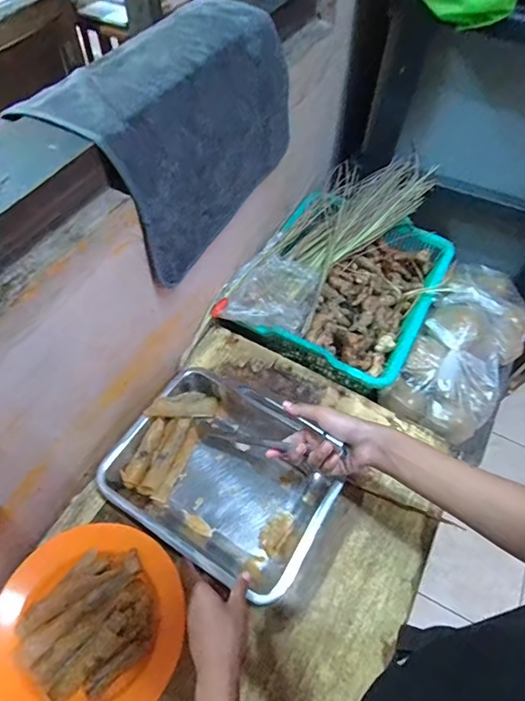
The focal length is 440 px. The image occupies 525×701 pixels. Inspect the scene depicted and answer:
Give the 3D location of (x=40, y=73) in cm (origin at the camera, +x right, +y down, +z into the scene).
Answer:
(-70.6, -87.7, 141.1)

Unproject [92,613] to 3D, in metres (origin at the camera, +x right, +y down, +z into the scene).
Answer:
(-0.189, 0.293, 0.481)

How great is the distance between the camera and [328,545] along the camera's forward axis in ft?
1.84

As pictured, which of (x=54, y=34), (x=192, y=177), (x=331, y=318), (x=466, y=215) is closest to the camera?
(x=192, y=177)

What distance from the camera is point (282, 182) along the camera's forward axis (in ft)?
2.95

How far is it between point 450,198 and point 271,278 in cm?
42.7

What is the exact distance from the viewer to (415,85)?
745 mm

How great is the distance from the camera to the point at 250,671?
48.4 centimetres

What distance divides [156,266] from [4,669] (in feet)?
1.47

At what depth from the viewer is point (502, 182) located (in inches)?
35.06

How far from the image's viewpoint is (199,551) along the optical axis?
53.0 cm

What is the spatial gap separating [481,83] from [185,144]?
1.944 ft

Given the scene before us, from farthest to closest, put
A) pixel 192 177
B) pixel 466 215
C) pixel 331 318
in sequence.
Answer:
pixel 466 215 → pixel 331 318 → pixel 192 177

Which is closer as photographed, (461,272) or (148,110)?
(148,110)

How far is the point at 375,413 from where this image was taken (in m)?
0.67

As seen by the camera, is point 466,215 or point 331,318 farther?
point 466,215

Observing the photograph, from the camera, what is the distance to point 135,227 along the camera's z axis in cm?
45.3

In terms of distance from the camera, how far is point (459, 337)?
2.334 ft

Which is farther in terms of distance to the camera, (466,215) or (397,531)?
(466,215)

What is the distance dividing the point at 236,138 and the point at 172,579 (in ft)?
1.78

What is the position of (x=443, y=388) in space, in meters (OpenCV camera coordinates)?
(0.274, 0.058, 0.661)

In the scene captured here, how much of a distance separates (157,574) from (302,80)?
74.7cm

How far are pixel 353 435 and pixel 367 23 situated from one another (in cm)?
66.1
